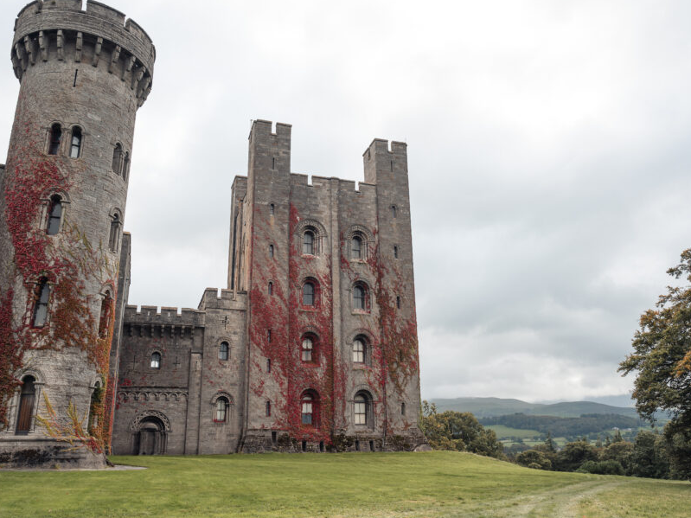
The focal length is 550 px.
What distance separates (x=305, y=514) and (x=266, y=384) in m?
22.1

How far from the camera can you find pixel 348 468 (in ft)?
84.8

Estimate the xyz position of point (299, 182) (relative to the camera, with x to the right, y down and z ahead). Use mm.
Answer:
(-3313, -5470, 39964)

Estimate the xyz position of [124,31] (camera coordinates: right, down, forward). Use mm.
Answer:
(-10383, -10652, 25997)

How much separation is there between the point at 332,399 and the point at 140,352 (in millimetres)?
12345

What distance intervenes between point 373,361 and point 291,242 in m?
9.86

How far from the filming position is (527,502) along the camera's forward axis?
16.6 m

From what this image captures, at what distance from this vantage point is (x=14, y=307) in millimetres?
21882

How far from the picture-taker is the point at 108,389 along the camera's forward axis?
28.8 meters

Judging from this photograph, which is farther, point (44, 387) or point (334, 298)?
point (334, 298)

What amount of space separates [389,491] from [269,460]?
1259 centimetres

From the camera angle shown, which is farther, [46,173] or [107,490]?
[46,173]

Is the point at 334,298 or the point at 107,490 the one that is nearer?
the point at 107,490

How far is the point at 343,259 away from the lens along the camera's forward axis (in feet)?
129

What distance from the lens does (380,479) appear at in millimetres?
21509

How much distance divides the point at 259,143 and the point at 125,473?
25.3 meters

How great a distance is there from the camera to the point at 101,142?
24.9 m

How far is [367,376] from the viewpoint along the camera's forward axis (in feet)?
122

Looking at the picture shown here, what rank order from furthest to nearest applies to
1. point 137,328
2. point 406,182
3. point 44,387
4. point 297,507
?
1. point 406,182
2. point 137,328
3. point 44,387
4. point 297,507

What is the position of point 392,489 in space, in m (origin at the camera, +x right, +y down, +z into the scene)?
(1.54, 7.66, 18.32)

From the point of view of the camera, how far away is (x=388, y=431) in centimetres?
3611

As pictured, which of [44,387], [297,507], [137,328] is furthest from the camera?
[137,328]

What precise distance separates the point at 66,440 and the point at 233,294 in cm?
1648
